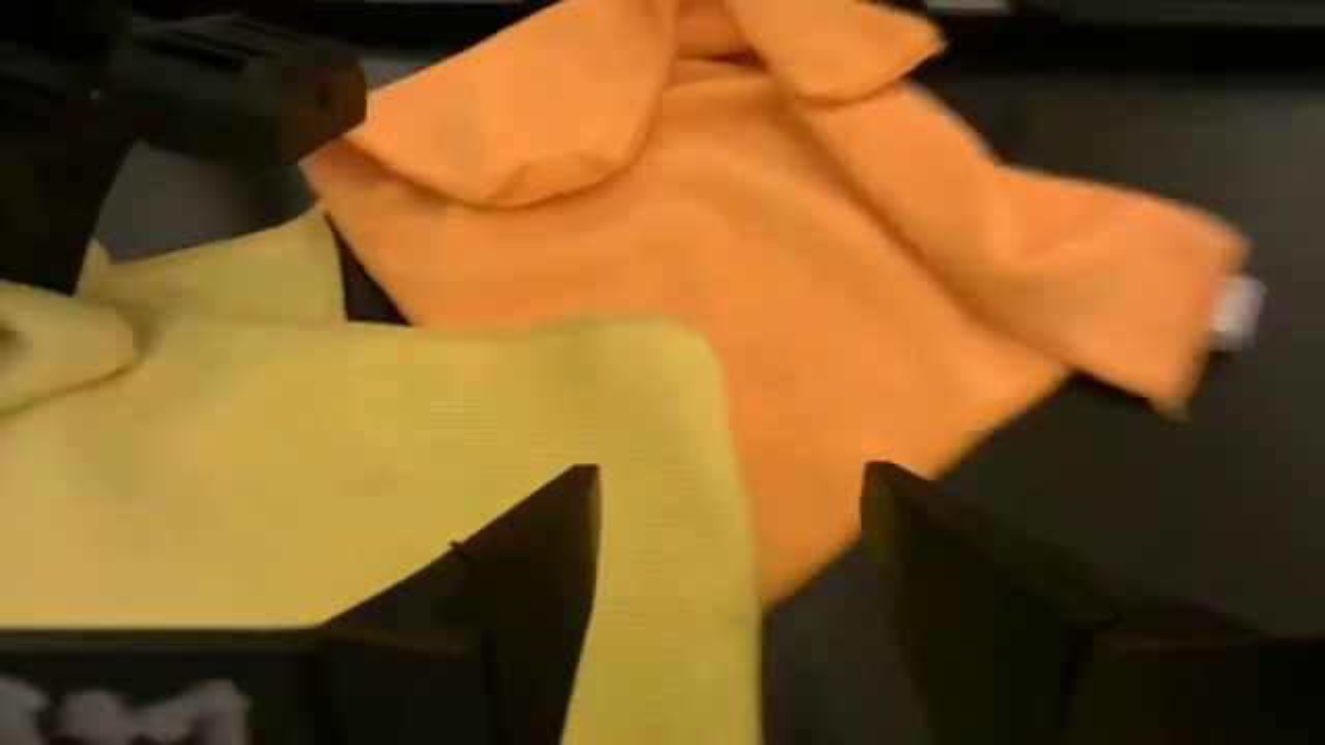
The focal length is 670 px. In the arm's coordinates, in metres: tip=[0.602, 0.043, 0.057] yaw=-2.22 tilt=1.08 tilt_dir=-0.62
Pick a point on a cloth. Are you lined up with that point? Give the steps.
Cloth: at (259, 452)
Going straight down, the gripper lands at: (726, 610)
Gap right in the image: about -0.123 m
Gap up in the image: about 0.045 m
Image right, in the arm's axes = (cos(yaw), sin(yaw)) = (cos(-2.22), sin(-2.22)) = (-0.605, -0.797)
Image up, in the arm's axes = (-sin(yaw), cos(yaw)) = (0.797, -0.605)
Move = gap right * image right + gap up * image up = -0.123 * (-0.605, -0.797) + 0.045 * (0.797, -0.605) = (0.110, 0.071) m
New position = tip + move = (0.602, 0.043) + (0.110, 0.071) = (0.712, 0.114) m
Distance to move = sqrt(0.110^2 + 0.071^2) = 0.131 m
Lined up (within 0.02 m)? 0.131 >= 0.02, so no
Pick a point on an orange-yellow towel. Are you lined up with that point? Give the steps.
Orange-yellow towel: at (684, 158)
Going straight down, the gripper lands at: (726, 610)
Gap right in the image: about -0.007 m
Gap up in the image: about 0.154 m
Image right, in the arm's axes = (cos(yaw), sin(yaw)) = (cos(-2.22), sin(-2.22)) = (-0.605, -0.797)
Image up, in the arm's axes = (-sin(yaw), cos(yaw)) = (0.797, -0.605)
Move = gap right * image right + gap up * image up = -0.007 * (-0.605, -0.797) + 0.154 * (0.797, -0.605) = (0.127, -0.088) m
New position = tip + move = (0.602, 0.043) + (0.127, -0.088) = (0.729, -0.045) m
Distance to move = sqrt(0.127^2 + (-0.088)^2) = 0.155 m
Lined up (within 0.02 m)? 0.155 >= 0.02, so no
